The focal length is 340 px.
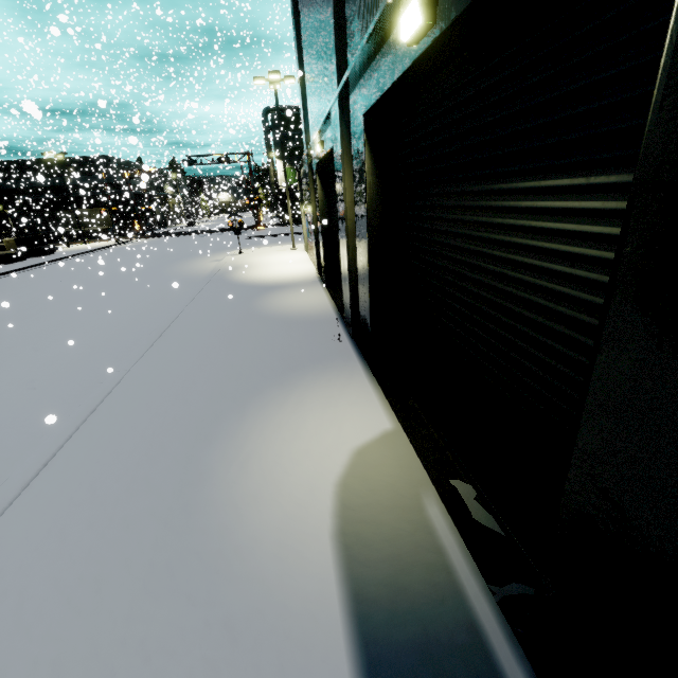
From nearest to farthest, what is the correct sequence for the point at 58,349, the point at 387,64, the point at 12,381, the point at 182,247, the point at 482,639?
the point at 482,639 → the point at 387,64 → the point at 12,381 → the point at 58,349 → the point at 182,247

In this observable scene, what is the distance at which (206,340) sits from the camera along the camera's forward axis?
8.71 meters

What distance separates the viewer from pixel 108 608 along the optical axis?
9.63ft

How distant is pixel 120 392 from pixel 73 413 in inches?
31.4

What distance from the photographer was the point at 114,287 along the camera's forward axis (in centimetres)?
1720

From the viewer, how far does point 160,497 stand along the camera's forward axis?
4.04 m

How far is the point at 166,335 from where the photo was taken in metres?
9.30

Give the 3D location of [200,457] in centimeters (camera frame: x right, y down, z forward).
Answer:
(-189, 161, 463)

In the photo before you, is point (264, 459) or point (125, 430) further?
point (125, 430)

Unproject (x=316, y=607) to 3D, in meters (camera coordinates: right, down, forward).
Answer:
(-0.19, 2.24, 2.83)

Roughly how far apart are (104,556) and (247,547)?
1.44 meters

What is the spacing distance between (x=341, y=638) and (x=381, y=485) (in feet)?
5.07

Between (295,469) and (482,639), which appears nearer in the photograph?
(482,639)

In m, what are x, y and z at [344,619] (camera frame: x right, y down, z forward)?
(0.05, 2.27, 2.74)

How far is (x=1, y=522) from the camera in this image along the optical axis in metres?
3.86

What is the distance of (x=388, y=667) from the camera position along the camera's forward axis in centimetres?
244

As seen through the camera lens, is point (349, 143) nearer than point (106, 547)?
No

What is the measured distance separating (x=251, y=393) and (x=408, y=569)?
154 inches

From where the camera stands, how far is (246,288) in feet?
45.3

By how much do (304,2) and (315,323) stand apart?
32.7ft

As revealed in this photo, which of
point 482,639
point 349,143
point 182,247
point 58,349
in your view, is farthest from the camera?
point 182,247

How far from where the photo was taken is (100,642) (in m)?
2.71

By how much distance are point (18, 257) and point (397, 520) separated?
125ft
